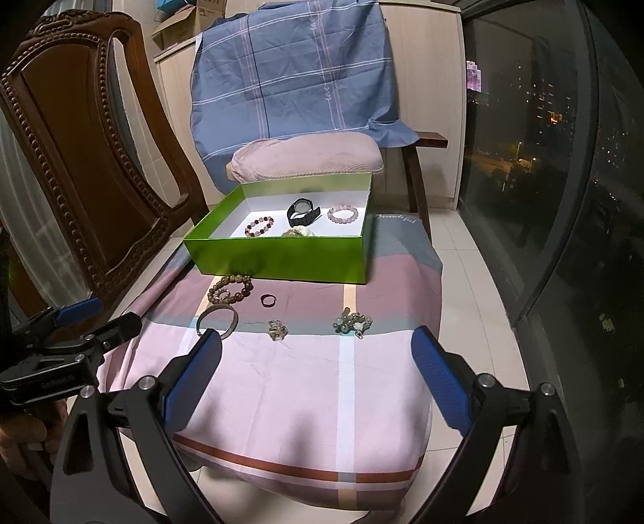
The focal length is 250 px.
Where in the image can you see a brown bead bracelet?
[230, 289]

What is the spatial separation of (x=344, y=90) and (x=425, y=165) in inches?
20.69

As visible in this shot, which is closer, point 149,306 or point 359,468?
point 359,468

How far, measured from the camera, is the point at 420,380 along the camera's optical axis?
20.4 centimetres

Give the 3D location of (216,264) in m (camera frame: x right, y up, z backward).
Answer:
(-0.155, -0.004, -0.356)

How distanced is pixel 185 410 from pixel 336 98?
112.5 cm

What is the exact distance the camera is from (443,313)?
28.93 inches

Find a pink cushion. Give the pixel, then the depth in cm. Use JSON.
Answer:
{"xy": [306, 154], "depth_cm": 54.8}

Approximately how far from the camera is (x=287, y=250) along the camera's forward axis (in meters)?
0.299

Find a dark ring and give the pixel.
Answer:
[267,299]

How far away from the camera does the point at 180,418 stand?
0.204ft

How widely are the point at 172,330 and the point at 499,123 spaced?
116.3 cm

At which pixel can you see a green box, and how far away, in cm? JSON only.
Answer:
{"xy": [277, 257], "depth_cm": 31.2}

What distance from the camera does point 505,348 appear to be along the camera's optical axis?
0.581 meters

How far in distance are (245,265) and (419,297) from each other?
0.769ft

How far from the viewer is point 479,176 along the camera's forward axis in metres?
0.908

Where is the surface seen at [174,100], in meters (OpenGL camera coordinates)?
(-0.797, 0.889, -0.981)

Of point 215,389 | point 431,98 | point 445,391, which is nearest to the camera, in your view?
point 445,391

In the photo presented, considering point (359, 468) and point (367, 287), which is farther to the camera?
point (367, 287)

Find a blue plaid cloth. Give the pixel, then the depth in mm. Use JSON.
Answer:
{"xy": [293, 76], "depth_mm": 846}

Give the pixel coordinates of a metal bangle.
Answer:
[217, 319]

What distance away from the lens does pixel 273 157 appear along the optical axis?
22.24 inches

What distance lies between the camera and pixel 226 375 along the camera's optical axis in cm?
23.7
